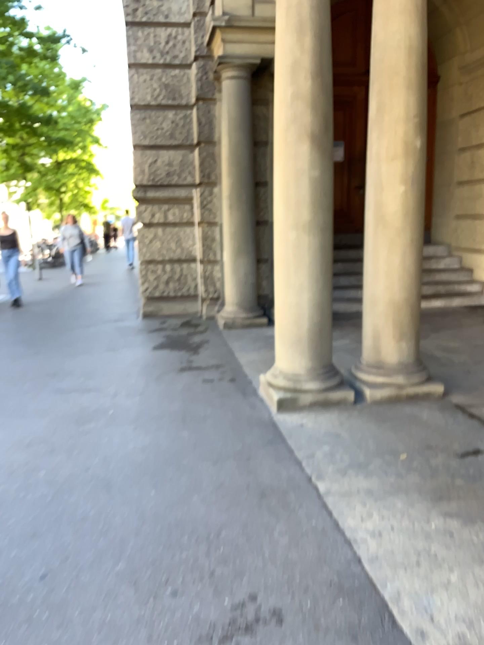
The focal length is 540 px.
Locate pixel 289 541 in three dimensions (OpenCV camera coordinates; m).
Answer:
(0.20, 0.93, 2.30)

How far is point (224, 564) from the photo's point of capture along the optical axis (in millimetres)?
2172

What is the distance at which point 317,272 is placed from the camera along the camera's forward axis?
3.82m

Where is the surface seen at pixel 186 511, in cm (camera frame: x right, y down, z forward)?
(-27, 91, 259)

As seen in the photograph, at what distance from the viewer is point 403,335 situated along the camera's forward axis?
12.9 ft

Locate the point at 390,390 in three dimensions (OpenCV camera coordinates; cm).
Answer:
(107, 50, 392)

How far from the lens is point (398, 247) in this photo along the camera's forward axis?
382 centimetres

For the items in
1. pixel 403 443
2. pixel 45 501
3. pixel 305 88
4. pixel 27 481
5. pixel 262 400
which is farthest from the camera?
pixel 262 400

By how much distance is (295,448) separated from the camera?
10.5ft

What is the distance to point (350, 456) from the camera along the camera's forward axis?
10.1ft

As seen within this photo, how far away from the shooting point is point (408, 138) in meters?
3.71

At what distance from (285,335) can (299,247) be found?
2.08 feet

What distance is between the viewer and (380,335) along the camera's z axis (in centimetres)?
403

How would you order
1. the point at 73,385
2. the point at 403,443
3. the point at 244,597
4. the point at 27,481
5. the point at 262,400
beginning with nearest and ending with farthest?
the point at 244,597 → the point at 27,481 → the point at 403,443 → the point at 262,400 → the point at 73,385

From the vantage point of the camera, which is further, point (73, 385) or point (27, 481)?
point (73, 385)

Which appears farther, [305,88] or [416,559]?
[305,88]

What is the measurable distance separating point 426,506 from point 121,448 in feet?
5.88

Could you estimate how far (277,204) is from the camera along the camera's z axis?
3695mm

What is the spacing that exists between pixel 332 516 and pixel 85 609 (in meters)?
1.11

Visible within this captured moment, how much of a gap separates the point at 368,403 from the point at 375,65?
2334mm

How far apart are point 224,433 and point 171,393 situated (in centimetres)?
95

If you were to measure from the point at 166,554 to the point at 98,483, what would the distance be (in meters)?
0.79
